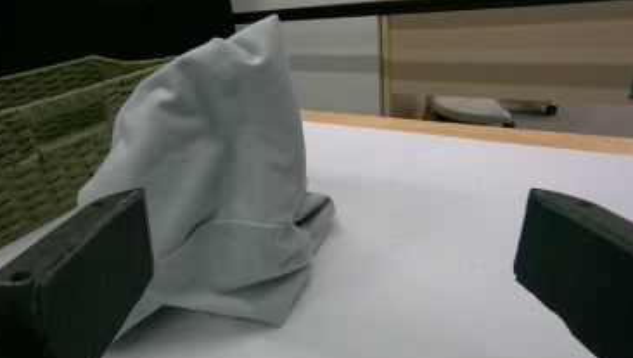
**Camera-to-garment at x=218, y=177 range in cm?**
Depth: 23.9cm.

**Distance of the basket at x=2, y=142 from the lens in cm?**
34.2cm.

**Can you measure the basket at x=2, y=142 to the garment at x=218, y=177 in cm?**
My estimate is 26.1cm.

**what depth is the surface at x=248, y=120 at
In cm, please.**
That's 23.4cm.

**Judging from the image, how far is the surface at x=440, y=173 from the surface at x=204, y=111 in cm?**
Around 25.6cm.

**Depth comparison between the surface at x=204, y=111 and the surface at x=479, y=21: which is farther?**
the surface at x=479, y=21

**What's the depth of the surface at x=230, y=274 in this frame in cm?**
It's 24.8cm away.

